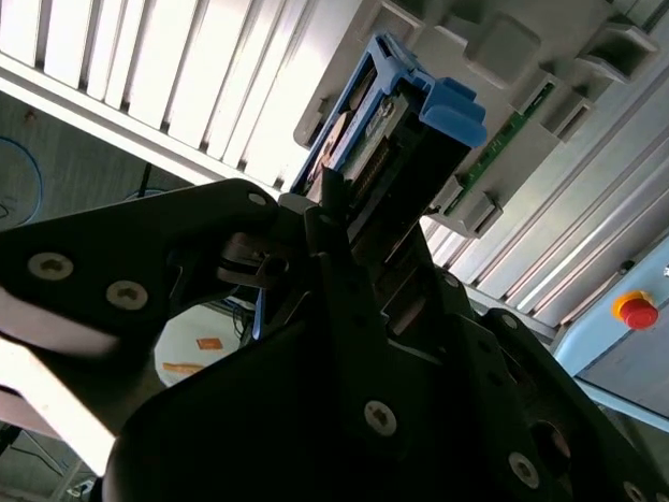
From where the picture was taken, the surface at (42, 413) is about 3 inches away.
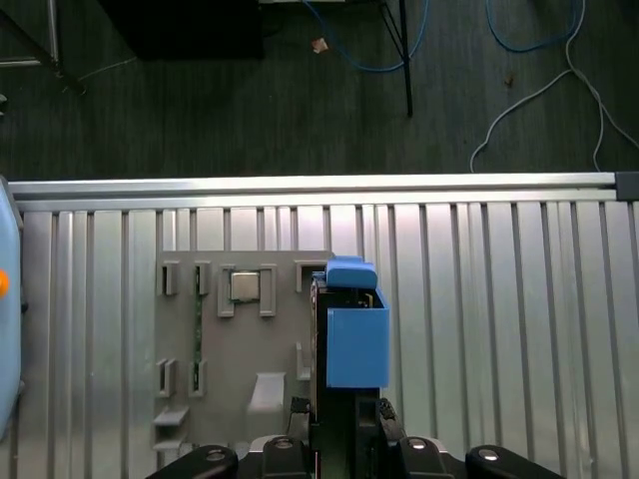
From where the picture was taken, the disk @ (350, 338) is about 5 inches away.
